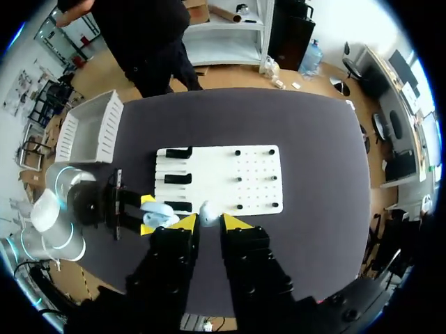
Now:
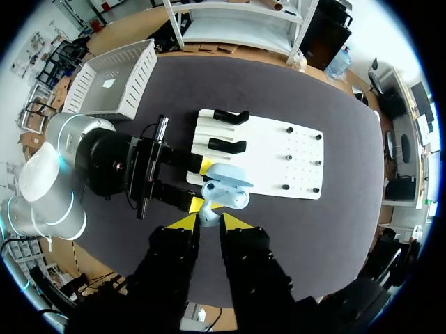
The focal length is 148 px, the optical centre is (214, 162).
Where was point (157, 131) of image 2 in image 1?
[115, 180]
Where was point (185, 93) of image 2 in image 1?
[146, 136]
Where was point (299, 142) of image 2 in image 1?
[250, 162]
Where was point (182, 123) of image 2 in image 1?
[146, 163]
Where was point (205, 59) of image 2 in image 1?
[163, 98]
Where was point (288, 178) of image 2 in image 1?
[242, 198]
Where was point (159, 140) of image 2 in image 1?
[117, 187]
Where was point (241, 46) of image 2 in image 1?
[212, 66]
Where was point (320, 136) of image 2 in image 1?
[274, 150]
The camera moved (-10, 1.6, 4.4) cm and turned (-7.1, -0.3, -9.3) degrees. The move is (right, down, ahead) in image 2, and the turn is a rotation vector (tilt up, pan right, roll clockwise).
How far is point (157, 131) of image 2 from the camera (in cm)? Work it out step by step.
In image 1: (115, 180)
Lens distortion: too large to triangulate
Estimated depth ≈ 16.7 cm
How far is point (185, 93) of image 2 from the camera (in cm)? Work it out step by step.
In image 1: (146, 136)
Lens distortion: too large to triangulate
Estimated depth ≈ 32.1 cm
